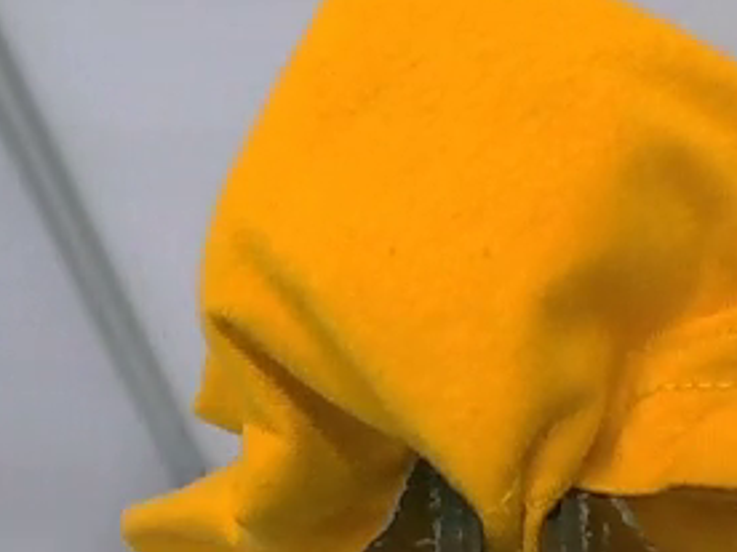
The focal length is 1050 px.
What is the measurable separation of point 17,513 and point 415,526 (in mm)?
900

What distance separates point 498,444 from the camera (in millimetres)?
112

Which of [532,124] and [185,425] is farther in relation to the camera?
[185,425]

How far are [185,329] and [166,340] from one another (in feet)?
0.121

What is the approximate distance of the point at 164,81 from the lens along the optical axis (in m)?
0.788

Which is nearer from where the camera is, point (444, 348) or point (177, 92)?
point (444, 348)

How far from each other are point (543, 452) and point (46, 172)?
0.845m

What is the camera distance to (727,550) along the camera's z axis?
130 mm

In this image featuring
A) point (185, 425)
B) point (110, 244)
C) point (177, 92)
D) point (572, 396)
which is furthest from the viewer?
point (185, 425)

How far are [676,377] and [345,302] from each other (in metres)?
0.042

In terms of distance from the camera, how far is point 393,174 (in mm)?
134

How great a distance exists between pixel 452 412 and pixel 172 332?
0.872 m

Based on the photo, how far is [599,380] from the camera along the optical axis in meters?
0.121

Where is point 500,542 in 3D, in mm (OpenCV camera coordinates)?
(14, 29, 110)

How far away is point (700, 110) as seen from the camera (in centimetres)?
12.8

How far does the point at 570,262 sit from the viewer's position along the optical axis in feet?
0.394

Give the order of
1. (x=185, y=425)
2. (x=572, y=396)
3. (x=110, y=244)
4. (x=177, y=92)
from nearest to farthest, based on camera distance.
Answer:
(x=572, y=396) < (x=177, y=92) < (x=110, y=244) < (x=185, y=425)

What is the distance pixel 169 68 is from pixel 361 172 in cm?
66.9

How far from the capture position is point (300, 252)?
0.132 m

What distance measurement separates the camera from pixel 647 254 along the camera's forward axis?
12.4 cm

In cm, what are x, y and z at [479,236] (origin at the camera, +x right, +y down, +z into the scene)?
(1.3, -0.5, 12.5)

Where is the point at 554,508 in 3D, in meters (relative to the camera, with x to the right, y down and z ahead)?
(0.020, 0.025, 0.111)

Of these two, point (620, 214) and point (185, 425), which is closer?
point (620, 214)
